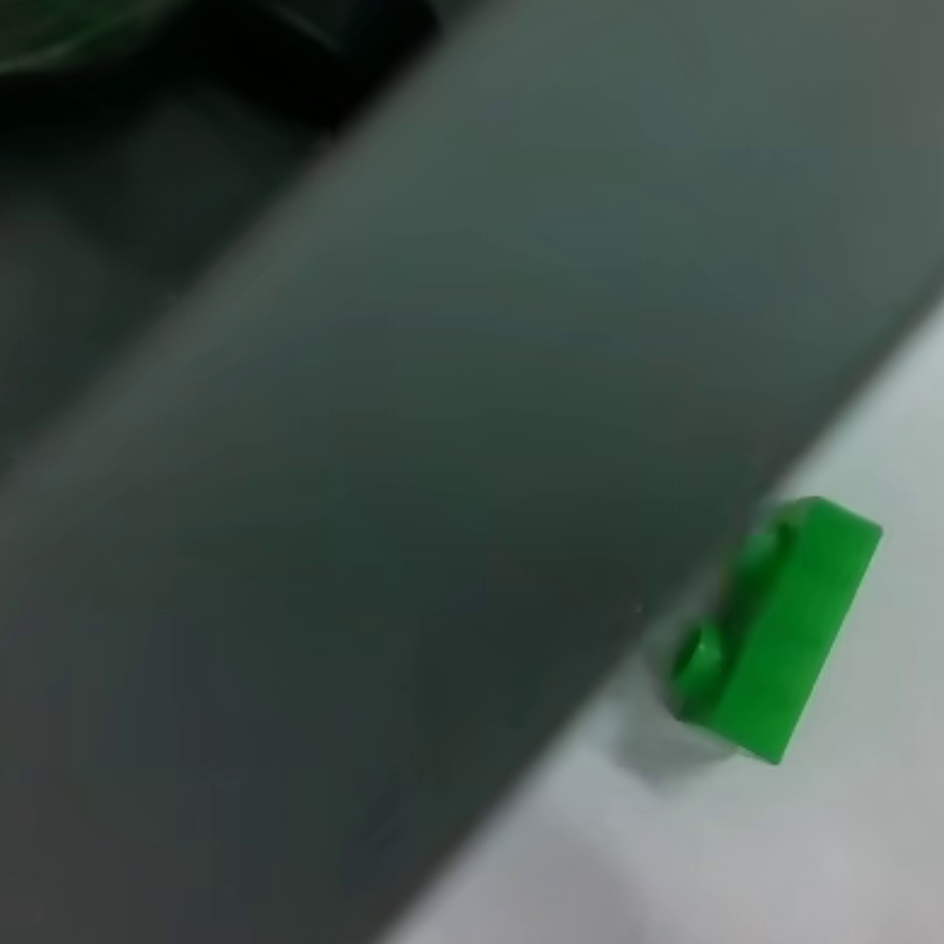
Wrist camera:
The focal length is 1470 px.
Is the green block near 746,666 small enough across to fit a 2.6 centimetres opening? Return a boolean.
true
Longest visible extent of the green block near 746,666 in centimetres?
3.1 centimetres, roughly.
